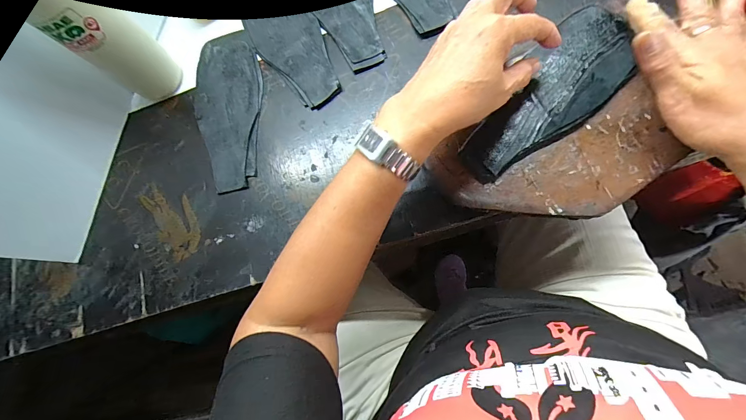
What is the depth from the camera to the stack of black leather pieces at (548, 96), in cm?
30.6
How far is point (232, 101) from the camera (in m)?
0.39
